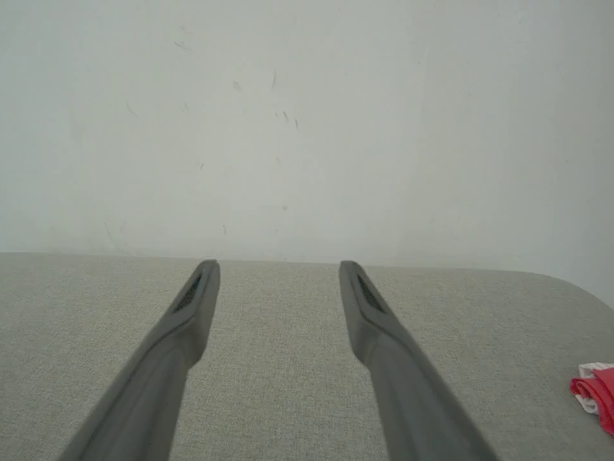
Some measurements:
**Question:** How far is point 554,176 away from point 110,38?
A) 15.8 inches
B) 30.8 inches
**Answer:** B

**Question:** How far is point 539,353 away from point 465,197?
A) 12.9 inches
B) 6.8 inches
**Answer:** A

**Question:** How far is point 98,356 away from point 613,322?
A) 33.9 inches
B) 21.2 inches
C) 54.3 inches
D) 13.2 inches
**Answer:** B

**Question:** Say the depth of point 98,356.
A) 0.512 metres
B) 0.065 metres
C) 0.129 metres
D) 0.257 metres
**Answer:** D

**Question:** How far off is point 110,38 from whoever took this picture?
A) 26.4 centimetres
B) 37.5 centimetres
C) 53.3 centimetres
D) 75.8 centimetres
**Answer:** C

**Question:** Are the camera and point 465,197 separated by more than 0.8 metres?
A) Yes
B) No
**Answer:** B

